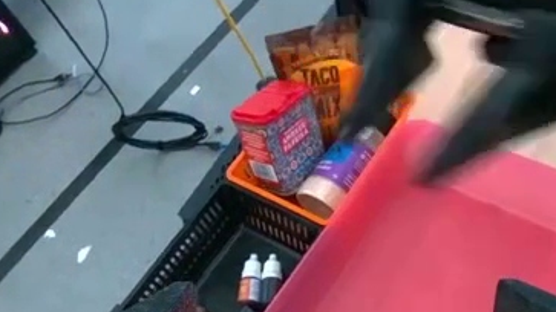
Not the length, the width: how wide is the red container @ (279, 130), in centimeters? 7.4 cm.
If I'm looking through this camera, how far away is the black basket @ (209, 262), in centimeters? 45.3 cm.
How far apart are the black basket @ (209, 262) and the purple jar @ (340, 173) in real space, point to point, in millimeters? 144 mm.
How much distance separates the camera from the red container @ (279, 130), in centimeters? 41.3 cm.
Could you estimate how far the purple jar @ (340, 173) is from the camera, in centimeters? 42.4 cm.
